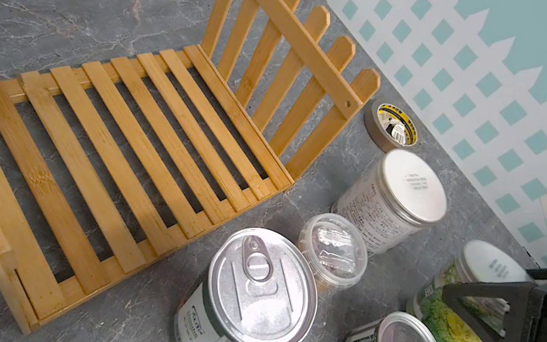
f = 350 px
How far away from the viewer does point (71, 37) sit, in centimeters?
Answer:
40.4 cm
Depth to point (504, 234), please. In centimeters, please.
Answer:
59.5 cm
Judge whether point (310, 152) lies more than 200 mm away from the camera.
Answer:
yes
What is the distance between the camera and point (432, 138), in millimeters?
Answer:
656 mm
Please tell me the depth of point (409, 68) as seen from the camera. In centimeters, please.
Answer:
73.7 cm
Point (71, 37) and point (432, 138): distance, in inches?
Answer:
22.8 in
